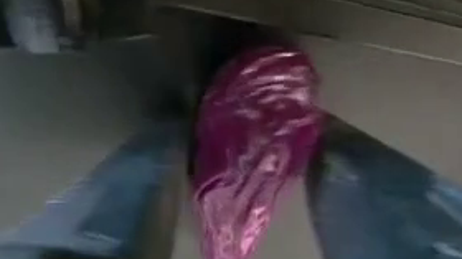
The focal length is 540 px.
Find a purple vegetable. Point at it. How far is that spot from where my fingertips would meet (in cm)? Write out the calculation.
Where the fingertips would meet: pixel (255, 142), depth ≈ 10.9 cm
Purple vegetable: pixel (258, 116), depth ≈ 8.9 cm
Ahead = object depth - fingertip depth = 8.9 - 10.9 = -2.0 cm
Right of the fingertips ≈ -0.2 cm
Down from the fingertips ≈ -0.8 cm
Total distance = √(ahead² + right² + down²) = √((-2.0)² + (-0.2)² + (-0.8)²) = 2.2 cm
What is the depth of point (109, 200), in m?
0.07
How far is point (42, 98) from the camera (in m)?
0.11
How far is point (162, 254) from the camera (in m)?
0.08
